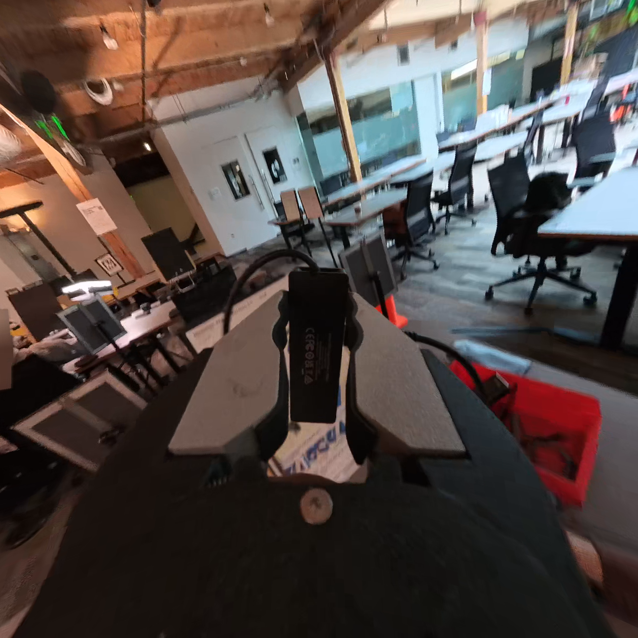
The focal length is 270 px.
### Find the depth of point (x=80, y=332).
Approx. 162.7 cm.

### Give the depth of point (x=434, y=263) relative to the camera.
Approx. 305.6 cm.

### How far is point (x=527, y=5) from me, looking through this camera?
Approx. 493.8 cm.

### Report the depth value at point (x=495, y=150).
Approx. 376.9 cm.

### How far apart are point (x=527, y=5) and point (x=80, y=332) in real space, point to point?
Approx. 857.4 cm.

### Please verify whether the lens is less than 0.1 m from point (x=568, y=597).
Yes.

